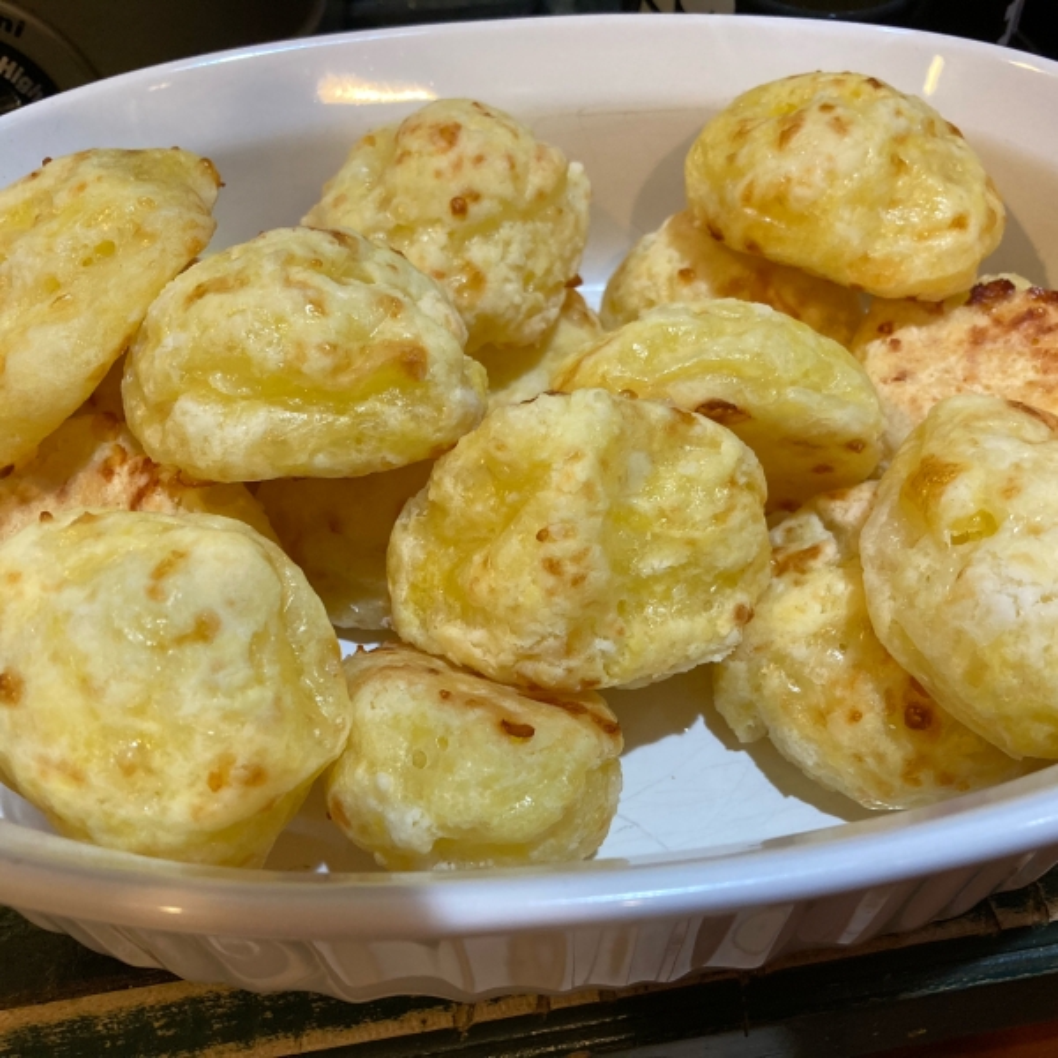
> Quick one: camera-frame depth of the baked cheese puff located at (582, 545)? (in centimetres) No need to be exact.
24 centimetres
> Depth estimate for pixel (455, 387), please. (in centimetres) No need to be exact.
26 centimetres
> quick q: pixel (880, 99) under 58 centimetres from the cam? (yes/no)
Yes
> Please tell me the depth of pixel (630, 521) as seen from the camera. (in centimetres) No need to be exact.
25 centimetres
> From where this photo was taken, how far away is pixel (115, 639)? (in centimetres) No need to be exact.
23 centimetres
